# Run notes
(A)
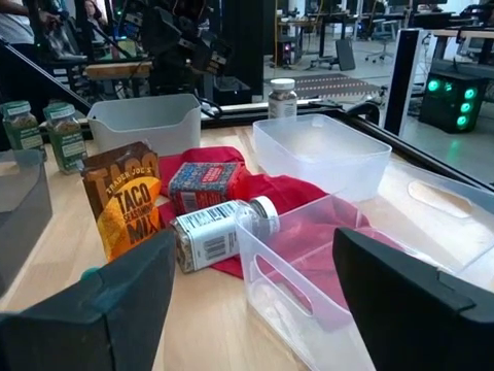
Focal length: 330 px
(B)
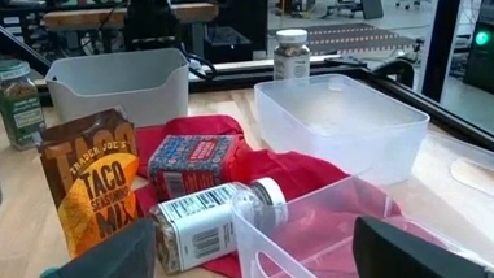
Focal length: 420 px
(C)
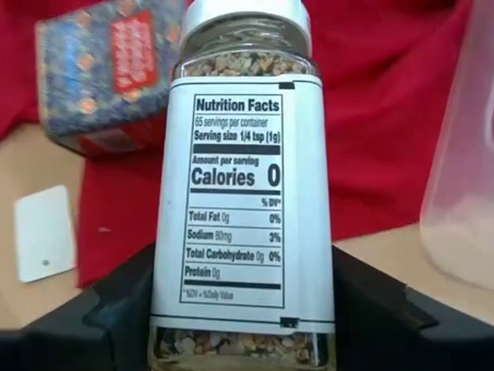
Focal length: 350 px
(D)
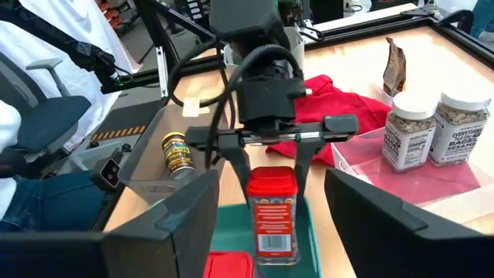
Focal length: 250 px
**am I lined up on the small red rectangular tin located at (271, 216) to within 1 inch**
no

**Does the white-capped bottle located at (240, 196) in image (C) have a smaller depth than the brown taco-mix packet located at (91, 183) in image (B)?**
yes

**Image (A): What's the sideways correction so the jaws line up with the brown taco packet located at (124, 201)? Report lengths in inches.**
left by 3.9 inches

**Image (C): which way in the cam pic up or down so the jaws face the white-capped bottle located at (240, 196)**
up

